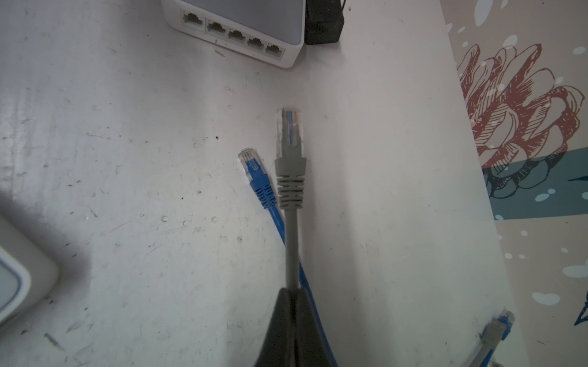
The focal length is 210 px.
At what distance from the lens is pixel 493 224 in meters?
0.328

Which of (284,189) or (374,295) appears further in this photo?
(374,295)

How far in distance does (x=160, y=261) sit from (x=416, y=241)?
0.806 ft

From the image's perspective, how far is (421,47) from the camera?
331mm

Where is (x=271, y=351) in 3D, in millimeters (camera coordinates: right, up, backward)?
(-6, -48, -62)

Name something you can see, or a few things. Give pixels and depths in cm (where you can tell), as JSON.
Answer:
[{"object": "grey cable", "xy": [292, 248]}, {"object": "grey plug", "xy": [288, 133], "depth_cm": 9.3}, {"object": "blue plug", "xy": [251, 162], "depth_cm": 16.0}]

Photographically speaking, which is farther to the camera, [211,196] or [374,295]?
[374,295]

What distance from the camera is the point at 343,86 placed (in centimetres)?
22.7

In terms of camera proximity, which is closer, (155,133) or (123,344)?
(123,344)

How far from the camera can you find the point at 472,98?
394 mm

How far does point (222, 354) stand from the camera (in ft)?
0.419

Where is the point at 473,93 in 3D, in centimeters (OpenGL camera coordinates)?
(34.4, 15.5, -39.2)

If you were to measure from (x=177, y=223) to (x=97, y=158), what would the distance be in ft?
0.183

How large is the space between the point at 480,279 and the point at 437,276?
0.320 ft

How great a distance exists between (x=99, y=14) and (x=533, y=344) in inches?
25.11

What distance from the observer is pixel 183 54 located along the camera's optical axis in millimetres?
153

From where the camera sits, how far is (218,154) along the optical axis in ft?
0.494

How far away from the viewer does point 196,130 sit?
0.481 ft
